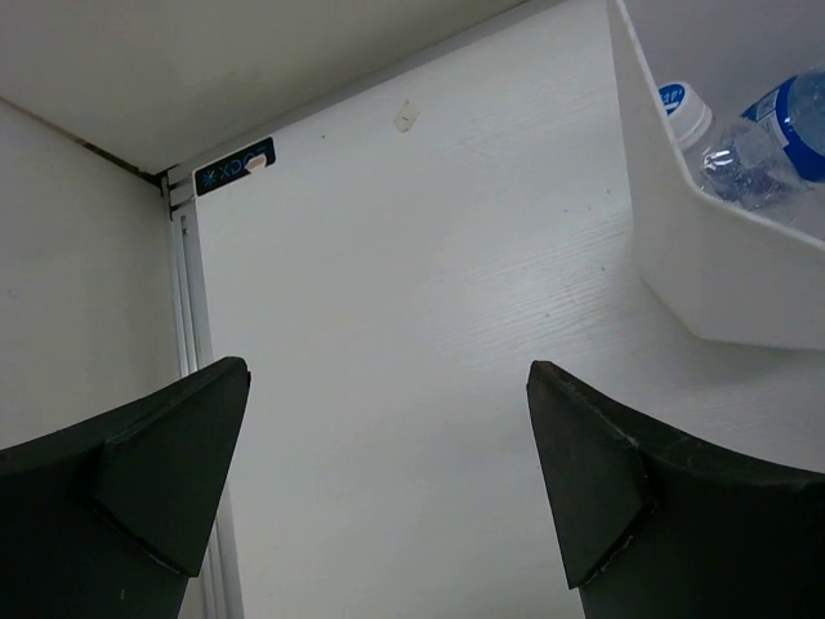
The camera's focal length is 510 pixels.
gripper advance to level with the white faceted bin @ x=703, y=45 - 0.165 metres.
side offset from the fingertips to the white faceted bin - Right 0.145 metres.
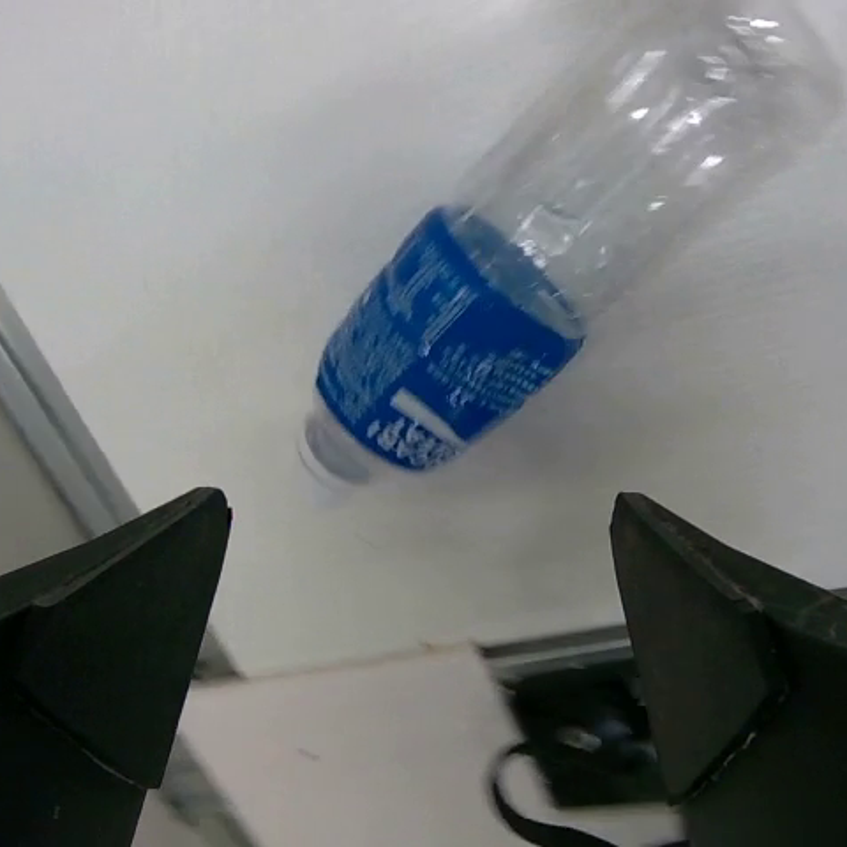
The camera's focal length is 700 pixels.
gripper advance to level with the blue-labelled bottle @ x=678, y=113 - 0.133 metres.
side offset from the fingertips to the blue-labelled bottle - Right 0.079 metres.
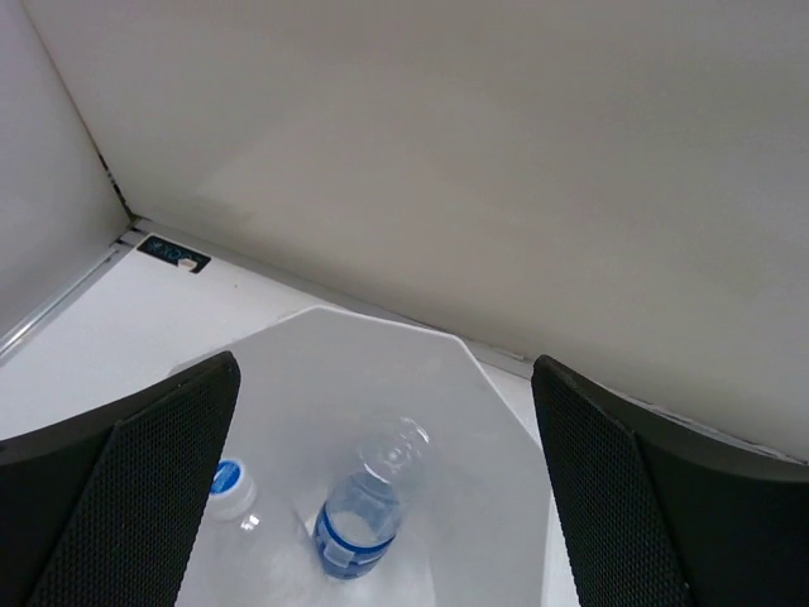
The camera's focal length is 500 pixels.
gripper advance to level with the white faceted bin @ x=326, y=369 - 0.090 metres.
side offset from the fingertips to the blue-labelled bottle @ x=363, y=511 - Left 0.026 metres.
